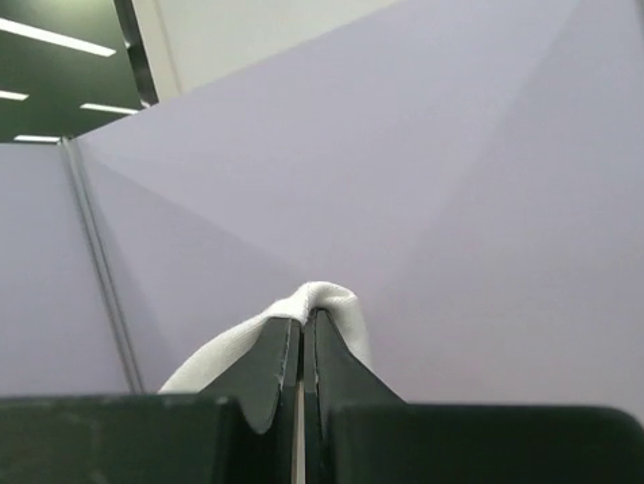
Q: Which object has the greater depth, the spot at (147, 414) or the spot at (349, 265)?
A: spot at (349, 265)
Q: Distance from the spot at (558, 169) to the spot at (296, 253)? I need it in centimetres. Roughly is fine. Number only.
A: 51
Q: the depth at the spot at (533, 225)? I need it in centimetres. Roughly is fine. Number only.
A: 91
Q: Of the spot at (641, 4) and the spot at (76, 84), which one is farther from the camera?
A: spot at (76, 84)
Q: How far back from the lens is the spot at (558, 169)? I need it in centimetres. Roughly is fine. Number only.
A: 88
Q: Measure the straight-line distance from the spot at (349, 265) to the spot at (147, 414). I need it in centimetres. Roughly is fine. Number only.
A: 102
